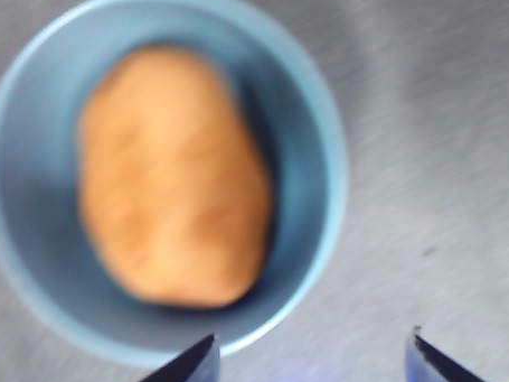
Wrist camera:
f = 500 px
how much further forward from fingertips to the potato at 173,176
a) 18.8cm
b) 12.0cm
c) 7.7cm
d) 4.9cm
d

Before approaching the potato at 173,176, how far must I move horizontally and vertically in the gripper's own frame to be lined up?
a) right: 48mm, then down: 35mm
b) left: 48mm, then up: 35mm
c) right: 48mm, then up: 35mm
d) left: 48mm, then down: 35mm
b

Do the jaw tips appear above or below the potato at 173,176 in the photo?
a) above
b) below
b

